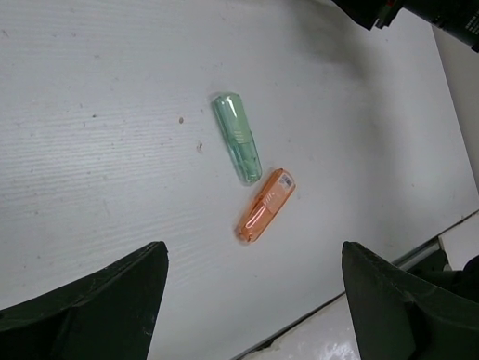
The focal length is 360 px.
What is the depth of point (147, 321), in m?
0.125
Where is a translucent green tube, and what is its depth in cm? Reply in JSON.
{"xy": [229, 111], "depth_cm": 33.4}
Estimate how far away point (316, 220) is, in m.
0.396
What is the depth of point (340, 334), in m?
0.386
